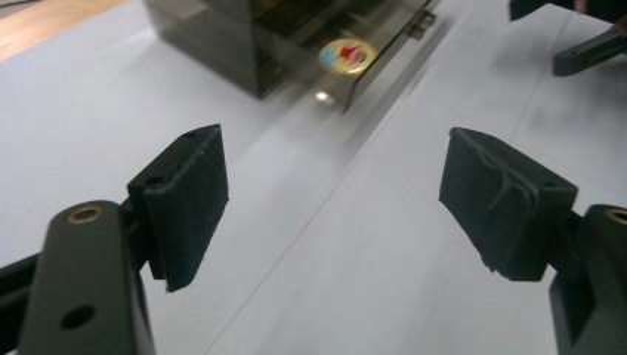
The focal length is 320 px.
1. Distance of point 552,48 from the lens, in millimeters?
Approx. 351 millimetres
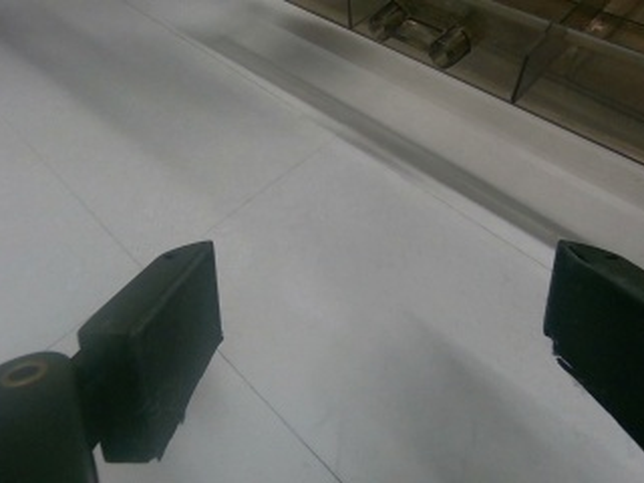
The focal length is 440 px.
2. Distance of point 316,409 from the lens, in millimeters?
Approx. 127 millimetres
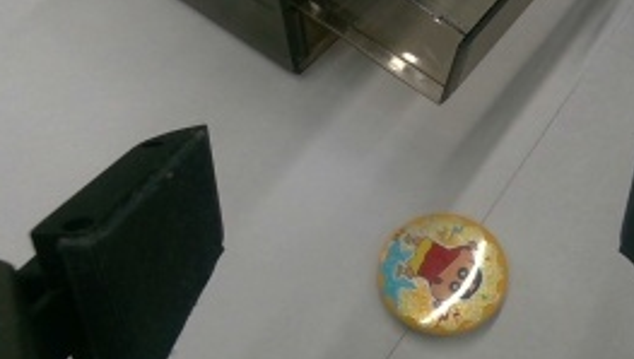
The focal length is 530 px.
3. Distance of point 483,198 from the lens, in millimeters?
Approx. 190 millimetres
